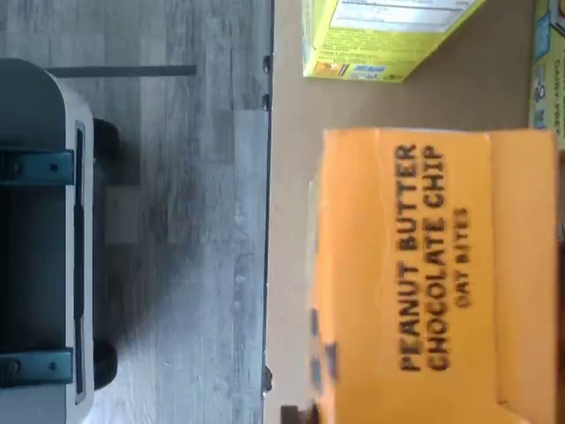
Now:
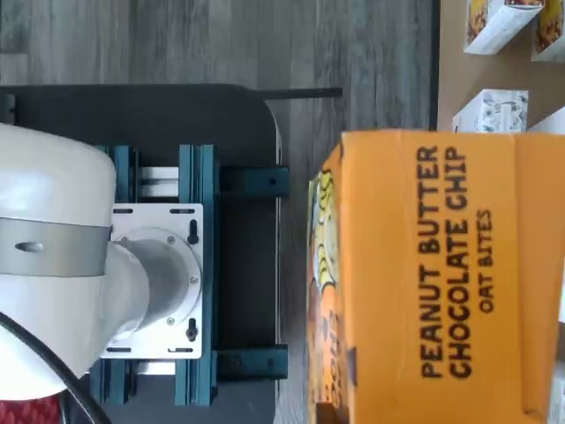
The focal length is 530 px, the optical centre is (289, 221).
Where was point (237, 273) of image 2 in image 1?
[22, 269]
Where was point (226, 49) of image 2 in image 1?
[71, 22]
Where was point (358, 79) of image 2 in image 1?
[214, 56]
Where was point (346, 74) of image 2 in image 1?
[200, 51]
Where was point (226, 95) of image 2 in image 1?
[9, 72]
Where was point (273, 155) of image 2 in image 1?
[62, 139]
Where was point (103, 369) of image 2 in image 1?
out of view
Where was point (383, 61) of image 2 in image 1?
[240, 37]
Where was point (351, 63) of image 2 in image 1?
[206, 39]
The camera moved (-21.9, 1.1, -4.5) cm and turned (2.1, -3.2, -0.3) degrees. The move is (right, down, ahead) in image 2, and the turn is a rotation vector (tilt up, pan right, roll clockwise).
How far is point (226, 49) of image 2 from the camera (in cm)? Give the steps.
Match in image 1: (71, 22)
Lens distortion: small
With the camera's turn undone = (71, 22) rotated by (-2.1, 3.2, 0.3) degrees = (108, 47)
Disparity in x = 108 - 226 = -118 px
Pixels from centre = 108 - 289 = -181 px
Depth = (focal length × move right - pixels from centre × move ahead) / disparity = (530 × (-21.9) - (-181) × (-4.5)) / (-118) = (-11607 - 814.5) / (-118) = -12421.5 / (-118) = 105.3 cm
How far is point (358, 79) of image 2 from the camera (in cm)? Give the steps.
Match in image 1: (214, 56)
Lens distortion: small
With the camera's turn undone = (214, 56) rotated by (-2.1, 3.2, 0.3) degrees = (245, 78)
Disparity in x = 245 - 358 = -113 px
Pixels from centre = 245 - 289 = -44 px
Depth = (focal length × move right - pixels from centre × move ahead) / disparity = (530 × (-21.9) - (-44) × (-4.5)) / (-113) = (-11607 - 198) / (-113) = -11805 / (-113) = 104.5 cm
